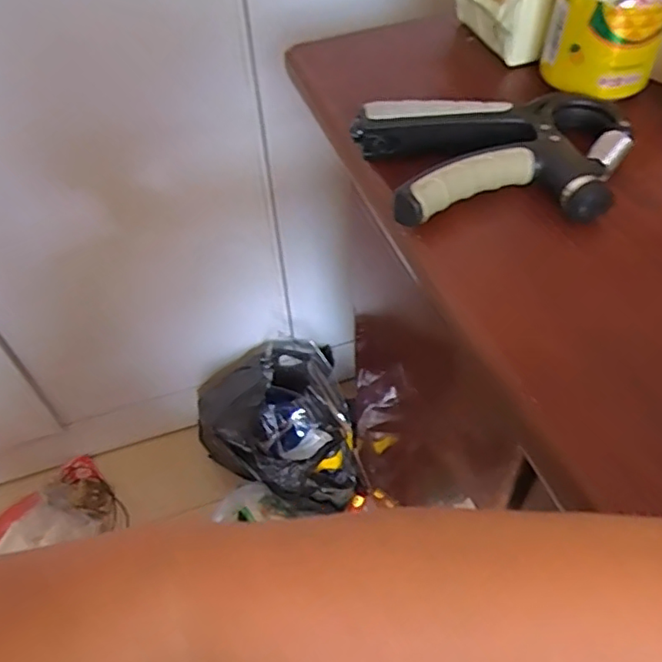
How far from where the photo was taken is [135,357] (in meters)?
1.011

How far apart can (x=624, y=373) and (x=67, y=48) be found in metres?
0.551

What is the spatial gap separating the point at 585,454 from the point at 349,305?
0.684 meters

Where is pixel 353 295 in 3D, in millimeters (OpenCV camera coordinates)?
(35, -54, 927)

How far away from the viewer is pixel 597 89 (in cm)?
36.1

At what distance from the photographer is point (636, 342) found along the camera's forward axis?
11.28 inches

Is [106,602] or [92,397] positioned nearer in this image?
[106,602]

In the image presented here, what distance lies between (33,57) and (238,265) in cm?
41.5

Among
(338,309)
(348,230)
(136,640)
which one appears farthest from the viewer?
(338,309)

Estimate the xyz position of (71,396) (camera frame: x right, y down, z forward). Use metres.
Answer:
(-0.445, 0.113, 1.027)

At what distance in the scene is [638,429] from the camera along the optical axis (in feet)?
0.884

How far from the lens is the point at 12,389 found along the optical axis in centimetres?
80.6

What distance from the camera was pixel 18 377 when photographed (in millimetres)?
799

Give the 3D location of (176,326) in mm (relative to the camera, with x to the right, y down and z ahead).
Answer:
(-255, -7, 989)

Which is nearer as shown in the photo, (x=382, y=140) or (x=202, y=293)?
(x=382, y=140)

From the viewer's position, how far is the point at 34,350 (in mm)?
1046

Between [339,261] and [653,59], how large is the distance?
21.88 inches

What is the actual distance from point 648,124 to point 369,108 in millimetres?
178

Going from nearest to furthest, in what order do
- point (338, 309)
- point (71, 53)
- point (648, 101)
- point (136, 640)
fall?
point (136, 640)
point (648, 101)
point (71, 53)
point (338, 309)

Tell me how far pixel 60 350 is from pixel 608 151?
95.1 cm

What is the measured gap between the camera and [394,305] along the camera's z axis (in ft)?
3.024

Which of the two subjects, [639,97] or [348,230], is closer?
[639,97]

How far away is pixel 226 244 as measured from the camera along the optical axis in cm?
90.6
